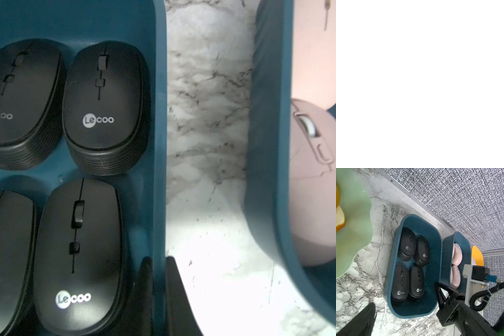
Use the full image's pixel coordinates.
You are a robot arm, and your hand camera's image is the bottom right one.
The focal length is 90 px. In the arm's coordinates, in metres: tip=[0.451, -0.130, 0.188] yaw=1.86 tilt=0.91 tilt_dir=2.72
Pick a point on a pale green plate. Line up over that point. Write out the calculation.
Pale green plate: pixel (353, 243)
Going straight down, the gripper lands at: (369, 286)
Error right in the picture ≈ -0.044 m
Error up in the picture ≈ 0.082 m
Picture right, in the arm's axes = (cos(yaw), sin(yaw)) = (cos(1.86), sin(1.86)) = (-0.285, 0.958)
Picture up, in the arm's axes = (-sin(yaw), cos(yaw)) = (-0.958, -0.285)
Move = error right * picture right + error up * picture up = -0.044 * (-0.285, 0.958) + 0.082 * (-0.958, -0.285) = (-0.066, -0.066) m
New position = tip + move = (0.451, -0.130) + (-0.066, -0.066) = (0.385, -0.196) m
Length of the move = sqrt((-0.066)^2 + (-0.066)^2) = 0.093 m
Lined up before the move (within 0.02 m)? 0.093 >= 0.02, so no
